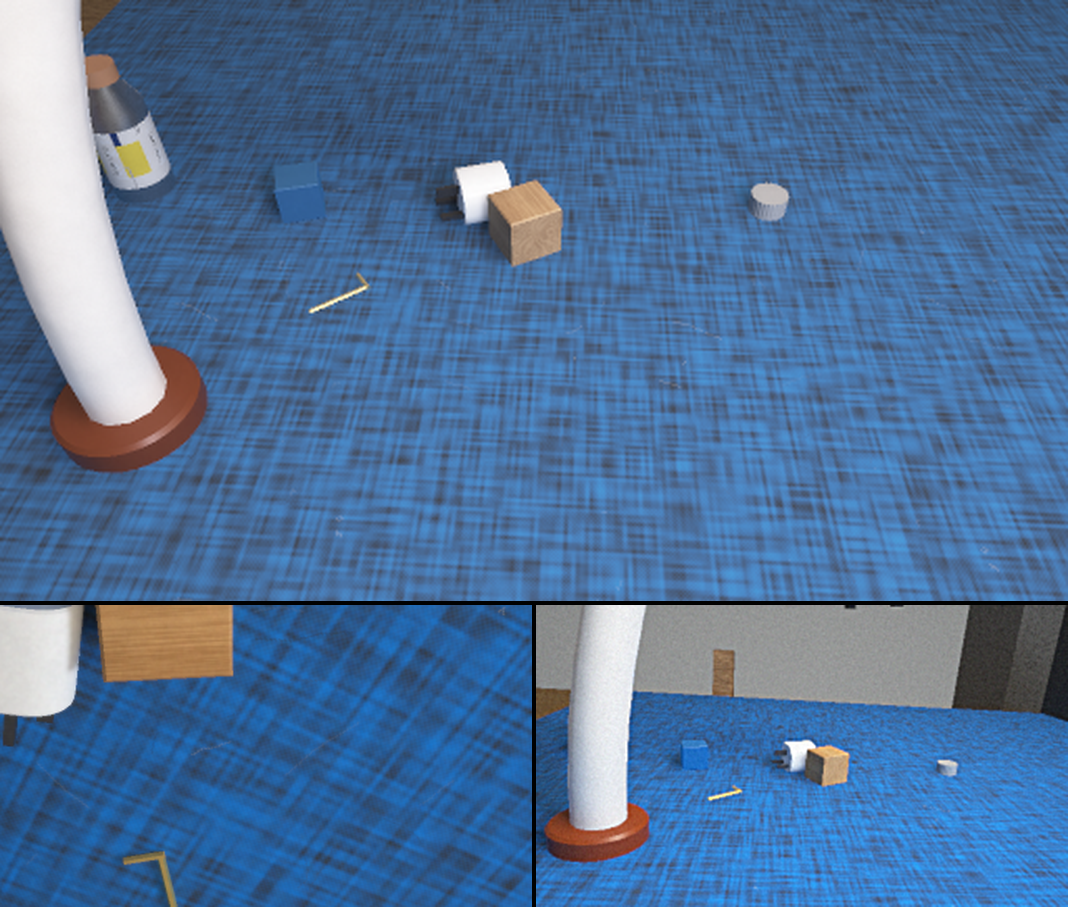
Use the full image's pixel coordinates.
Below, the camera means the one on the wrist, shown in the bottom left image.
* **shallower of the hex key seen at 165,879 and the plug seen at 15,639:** plug
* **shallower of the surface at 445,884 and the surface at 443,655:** surface at 443,655
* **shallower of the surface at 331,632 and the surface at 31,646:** surface at 31,646
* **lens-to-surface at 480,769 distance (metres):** 0.38
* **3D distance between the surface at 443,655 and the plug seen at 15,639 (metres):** 0.16
